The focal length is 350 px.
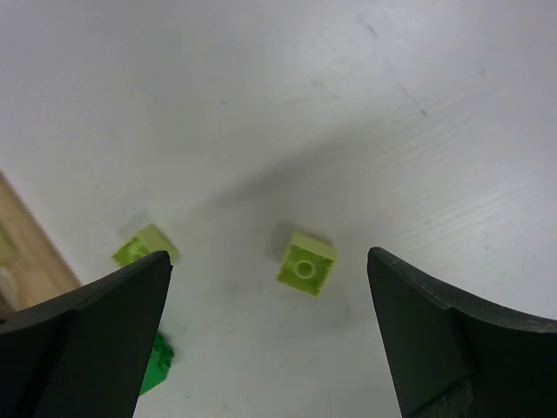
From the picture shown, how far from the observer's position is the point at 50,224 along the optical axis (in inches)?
10.70

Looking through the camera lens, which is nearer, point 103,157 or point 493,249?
point 493,249

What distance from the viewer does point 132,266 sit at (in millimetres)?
121

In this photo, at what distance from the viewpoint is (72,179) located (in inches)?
10.08

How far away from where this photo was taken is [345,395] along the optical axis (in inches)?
10.91

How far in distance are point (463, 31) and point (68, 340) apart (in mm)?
227

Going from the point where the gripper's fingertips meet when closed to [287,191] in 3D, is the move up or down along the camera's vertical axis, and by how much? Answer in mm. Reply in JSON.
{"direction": "up", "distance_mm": 33}

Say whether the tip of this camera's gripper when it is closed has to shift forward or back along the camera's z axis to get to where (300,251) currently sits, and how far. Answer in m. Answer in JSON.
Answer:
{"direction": "forward", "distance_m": 0.075}

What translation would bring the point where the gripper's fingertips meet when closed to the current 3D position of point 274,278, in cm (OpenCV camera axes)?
(0.1, 3.0, 10.5)

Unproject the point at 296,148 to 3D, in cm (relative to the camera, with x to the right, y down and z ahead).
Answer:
(1.0, -4.1, 22.3)

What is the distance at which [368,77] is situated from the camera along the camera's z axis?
20.3 cm

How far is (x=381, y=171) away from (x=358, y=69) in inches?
2.51

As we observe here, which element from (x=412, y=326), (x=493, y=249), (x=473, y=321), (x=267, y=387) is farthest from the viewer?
(x=267, y=387)

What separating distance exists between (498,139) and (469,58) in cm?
5.0

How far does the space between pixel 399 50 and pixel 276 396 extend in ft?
0.90

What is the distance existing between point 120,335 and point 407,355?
3.40 inches

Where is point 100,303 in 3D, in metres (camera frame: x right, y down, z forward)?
(-0.049, 0.025, 0.092)

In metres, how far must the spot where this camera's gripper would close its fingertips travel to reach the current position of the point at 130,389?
0.07

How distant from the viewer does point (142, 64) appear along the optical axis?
0.22 meters

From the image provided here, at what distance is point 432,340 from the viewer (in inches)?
3.34

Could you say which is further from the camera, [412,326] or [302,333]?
[302,333]

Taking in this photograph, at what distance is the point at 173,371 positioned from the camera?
298 millimetres

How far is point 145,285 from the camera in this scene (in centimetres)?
12.3

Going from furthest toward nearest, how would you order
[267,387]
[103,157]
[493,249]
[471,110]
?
[267,387] → [103,157] → [493,249] → [471,110]

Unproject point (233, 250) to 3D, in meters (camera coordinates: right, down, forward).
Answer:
(-0.034, 0.028, 0.252)

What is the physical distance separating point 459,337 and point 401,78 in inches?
6.64

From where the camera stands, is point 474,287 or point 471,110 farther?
point 474,287
